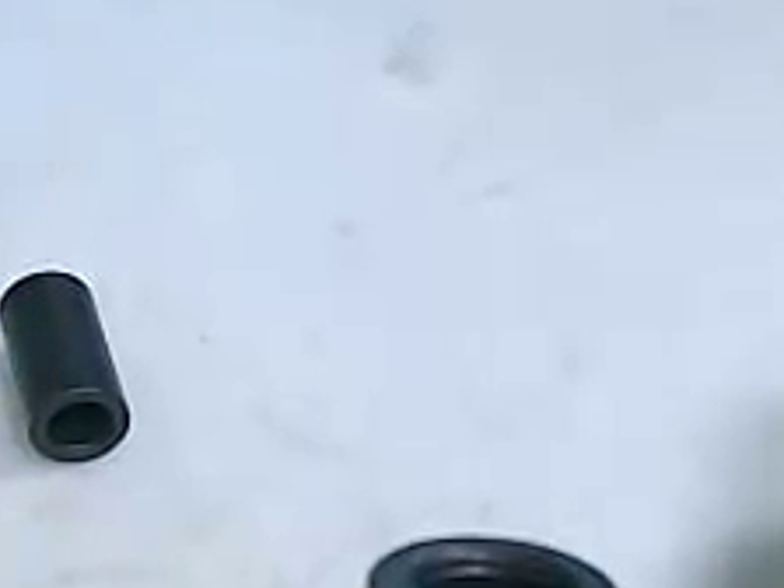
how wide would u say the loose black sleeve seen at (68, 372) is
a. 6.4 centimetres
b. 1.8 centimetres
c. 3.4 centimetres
b.

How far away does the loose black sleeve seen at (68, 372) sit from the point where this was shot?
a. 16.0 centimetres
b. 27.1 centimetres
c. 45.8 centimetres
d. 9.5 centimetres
b.

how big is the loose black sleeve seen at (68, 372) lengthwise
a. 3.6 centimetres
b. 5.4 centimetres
a.

